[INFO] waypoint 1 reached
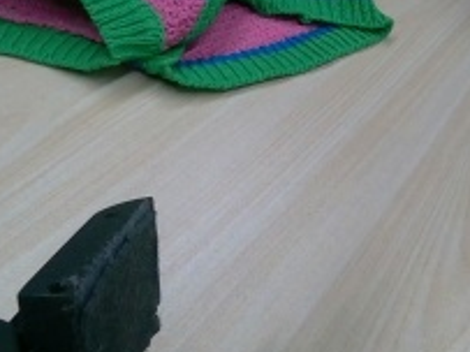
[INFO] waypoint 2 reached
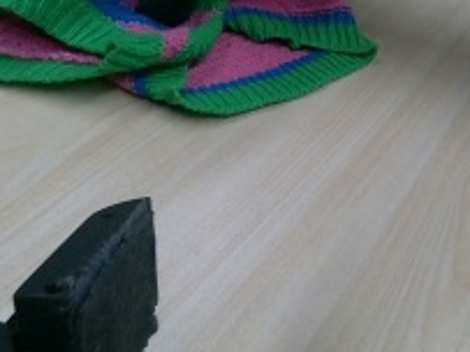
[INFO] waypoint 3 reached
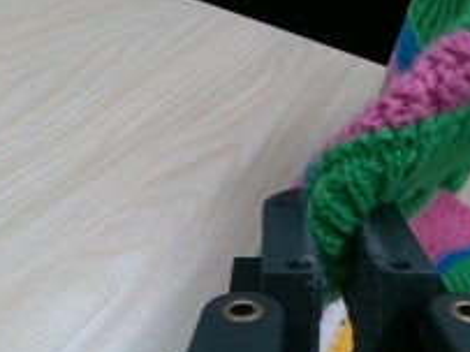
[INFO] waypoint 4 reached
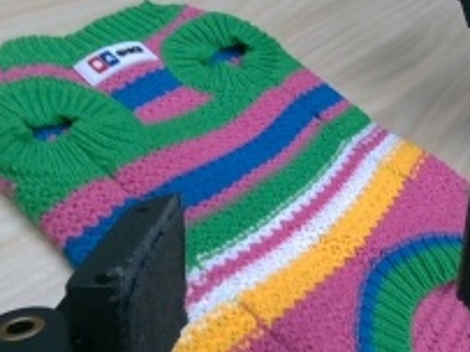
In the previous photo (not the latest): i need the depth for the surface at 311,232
The surface at 311,232 sits about 9.5 cm away.
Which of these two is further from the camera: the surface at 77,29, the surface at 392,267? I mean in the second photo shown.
The surface at 77,29 is farther.
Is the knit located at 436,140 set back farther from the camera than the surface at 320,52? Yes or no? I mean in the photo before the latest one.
No.
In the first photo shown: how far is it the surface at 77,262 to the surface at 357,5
23.5 cm or so.
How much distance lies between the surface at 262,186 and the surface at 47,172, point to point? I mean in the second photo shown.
Roughly 8.4 cm.
